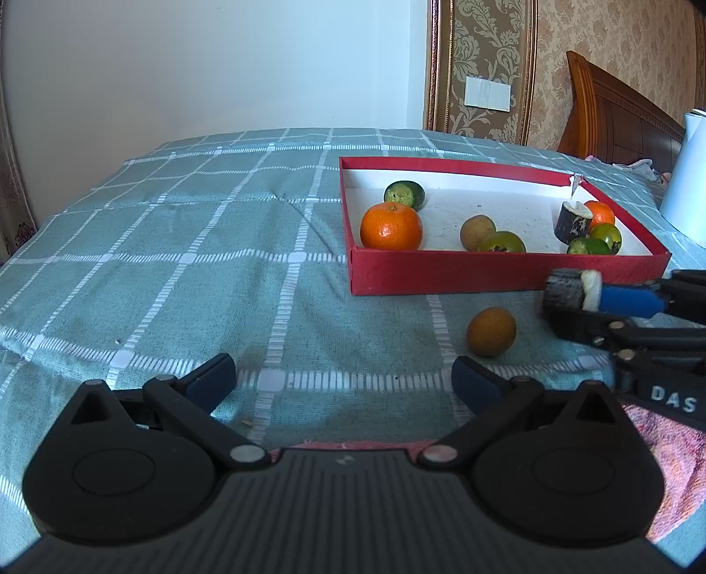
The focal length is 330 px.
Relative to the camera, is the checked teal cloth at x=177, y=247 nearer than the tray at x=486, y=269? no
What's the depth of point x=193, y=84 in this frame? About 26.4 in from the camera.
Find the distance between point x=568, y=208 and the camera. Depth: 9.8 in.
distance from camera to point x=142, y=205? That's 12.4 in.
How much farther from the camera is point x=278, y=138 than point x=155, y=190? Around 7.5 in, I think.
